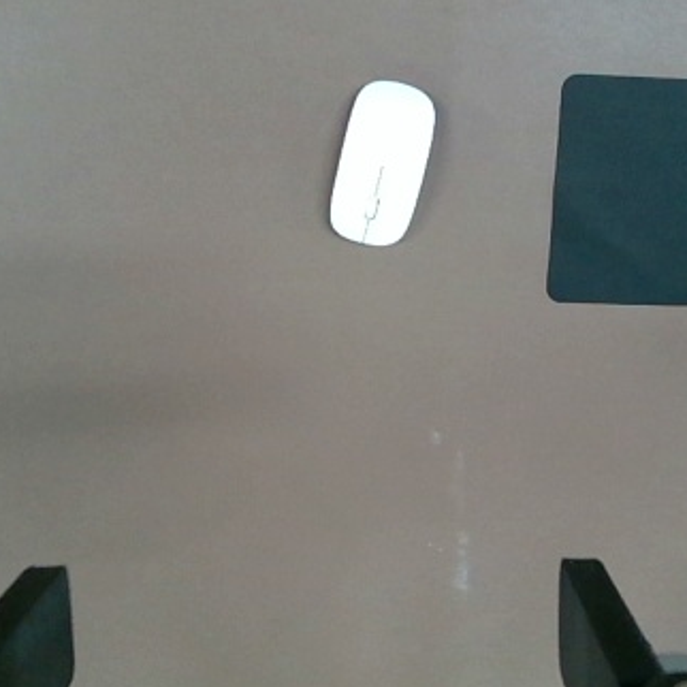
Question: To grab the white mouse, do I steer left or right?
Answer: right

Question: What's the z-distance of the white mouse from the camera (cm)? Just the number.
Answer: 56.2

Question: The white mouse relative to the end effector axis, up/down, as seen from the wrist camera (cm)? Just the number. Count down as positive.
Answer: -12.1

